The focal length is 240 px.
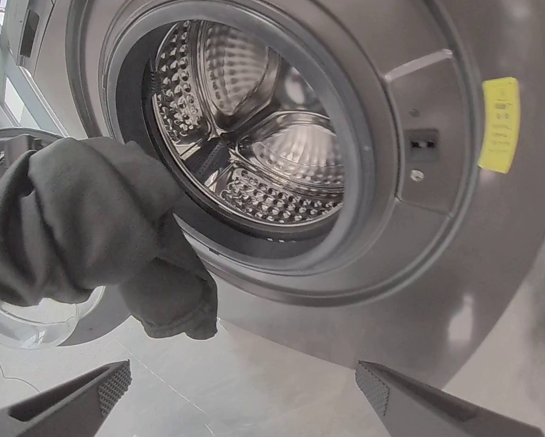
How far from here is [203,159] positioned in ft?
1.678

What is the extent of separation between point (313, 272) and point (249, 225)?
0.145m

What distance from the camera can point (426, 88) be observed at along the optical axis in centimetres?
12.0

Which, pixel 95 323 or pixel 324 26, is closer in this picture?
pixel 324 26

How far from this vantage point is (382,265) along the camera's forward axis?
225mm

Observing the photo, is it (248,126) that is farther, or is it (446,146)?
(248,126)

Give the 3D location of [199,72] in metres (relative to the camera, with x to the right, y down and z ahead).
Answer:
(-0.156, -0.339, 0.497)

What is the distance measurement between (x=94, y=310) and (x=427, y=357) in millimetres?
581

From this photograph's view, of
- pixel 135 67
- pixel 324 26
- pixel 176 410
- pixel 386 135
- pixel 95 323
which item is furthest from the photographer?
pixel 176 410

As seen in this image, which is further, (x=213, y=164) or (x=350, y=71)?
(x=213, y=164)

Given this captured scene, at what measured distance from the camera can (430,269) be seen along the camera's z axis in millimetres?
192

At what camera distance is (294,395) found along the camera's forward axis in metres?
0.436

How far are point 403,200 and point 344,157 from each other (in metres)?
0.055

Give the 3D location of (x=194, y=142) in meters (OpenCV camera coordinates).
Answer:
(-0.184, -0.188, 0.555)

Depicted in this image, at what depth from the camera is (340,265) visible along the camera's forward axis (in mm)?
256

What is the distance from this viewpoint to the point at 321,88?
0.481ft

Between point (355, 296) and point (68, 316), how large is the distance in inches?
20.14

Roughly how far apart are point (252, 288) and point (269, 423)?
30.5cm

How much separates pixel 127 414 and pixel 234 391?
1.118ft

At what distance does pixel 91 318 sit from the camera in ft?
1.234

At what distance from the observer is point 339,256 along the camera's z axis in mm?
245

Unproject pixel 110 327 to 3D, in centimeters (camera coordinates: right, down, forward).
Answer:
(-34.1, 22.9, 40.8)

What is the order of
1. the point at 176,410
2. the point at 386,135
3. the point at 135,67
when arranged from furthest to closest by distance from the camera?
the point at 176,410
the point at 135,67
the point at 386,135
